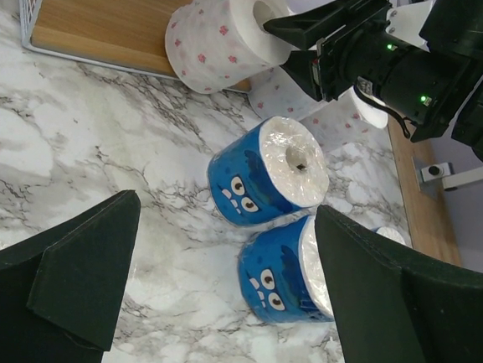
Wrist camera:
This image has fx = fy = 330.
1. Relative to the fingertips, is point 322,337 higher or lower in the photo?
Lower.
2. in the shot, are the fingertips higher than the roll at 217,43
No.
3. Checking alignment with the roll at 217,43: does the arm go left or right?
Left.
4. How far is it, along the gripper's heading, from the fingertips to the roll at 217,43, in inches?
10 in.
